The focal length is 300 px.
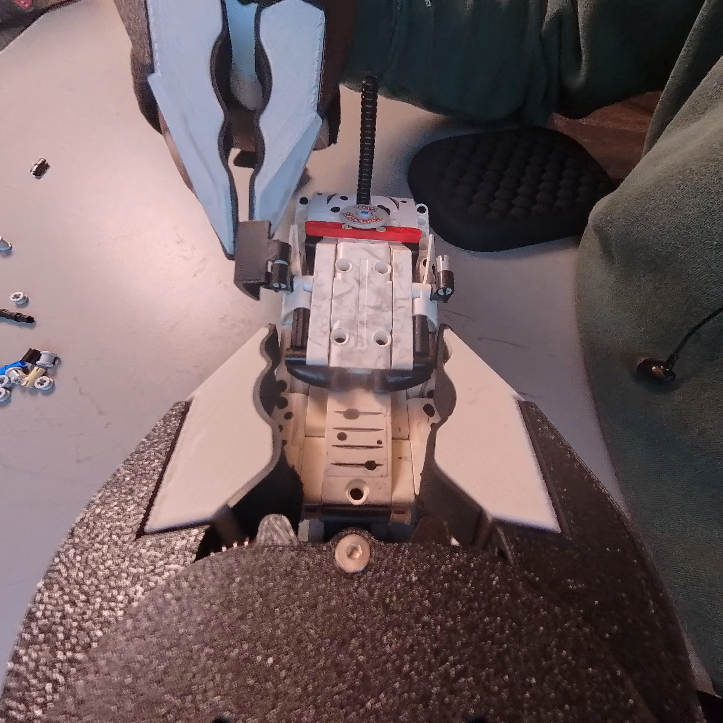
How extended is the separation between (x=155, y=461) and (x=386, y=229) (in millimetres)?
129

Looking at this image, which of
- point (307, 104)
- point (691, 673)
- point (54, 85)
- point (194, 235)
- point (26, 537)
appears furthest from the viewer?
point (54, 85)

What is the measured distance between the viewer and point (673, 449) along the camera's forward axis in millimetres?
158

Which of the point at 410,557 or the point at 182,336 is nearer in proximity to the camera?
the point at 410,557

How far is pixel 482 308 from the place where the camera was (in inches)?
9.06

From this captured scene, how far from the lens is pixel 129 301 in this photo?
0.680 ft

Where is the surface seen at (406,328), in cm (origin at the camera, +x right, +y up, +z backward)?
(1.8, 1.3, -12.0)

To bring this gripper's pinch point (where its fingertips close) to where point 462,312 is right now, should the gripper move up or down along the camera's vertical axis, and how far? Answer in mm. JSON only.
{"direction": "up", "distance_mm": 22}

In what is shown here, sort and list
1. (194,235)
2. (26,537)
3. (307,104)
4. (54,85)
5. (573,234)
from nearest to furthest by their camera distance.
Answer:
(307,104) → (26,537) → (194,235) → (573,234) → (54,85)

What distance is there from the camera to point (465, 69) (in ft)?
0.839

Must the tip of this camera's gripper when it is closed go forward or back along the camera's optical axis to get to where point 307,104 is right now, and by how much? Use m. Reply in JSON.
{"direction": "back", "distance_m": 0.028}

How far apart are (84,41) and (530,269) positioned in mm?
516

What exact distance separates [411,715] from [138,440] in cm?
19.0

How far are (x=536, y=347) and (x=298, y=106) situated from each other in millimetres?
204

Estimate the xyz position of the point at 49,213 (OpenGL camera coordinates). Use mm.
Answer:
(-237, 112, -230)

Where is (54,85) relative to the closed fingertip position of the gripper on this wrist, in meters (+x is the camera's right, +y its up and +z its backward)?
(-0.294, 0.250, -0.138)

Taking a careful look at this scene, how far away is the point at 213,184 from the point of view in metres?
0.116

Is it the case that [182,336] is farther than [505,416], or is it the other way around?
[182,336]

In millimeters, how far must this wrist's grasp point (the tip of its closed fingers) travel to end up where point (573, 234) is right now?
238

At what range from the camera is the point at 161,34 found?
108mm

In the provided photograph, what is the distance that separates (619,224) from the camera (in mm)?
202

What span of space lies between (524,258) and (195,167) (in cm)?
24.4

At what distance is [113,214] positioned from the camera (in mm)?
236

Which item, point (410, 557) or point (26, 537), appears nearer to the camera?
point (410, 557)

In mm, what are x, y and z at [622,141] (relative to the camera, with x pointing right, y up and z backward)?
(1326, 1119, -1540)

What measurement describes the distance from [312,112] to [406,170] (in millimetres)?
190

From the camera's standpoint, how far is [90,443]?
17.0cm
